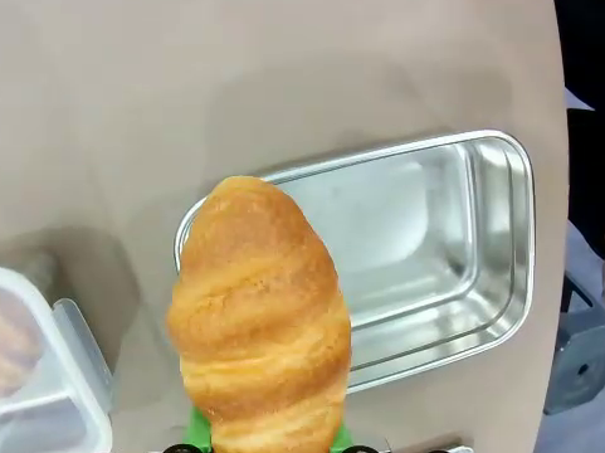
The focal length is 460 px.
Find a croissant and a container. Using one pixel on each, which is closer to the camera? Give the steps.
Croissant: at (258, 316), depth ~ 10.3 cm
Container: at (423, 222), depth ~ 26.7 cm
Compare the depths: 10.3 < 26.7
Closer to the camera: croissant
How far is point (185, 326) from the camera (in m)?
0.110
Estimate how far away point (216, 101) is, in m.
0.229
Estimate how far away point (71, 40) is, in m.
0.206
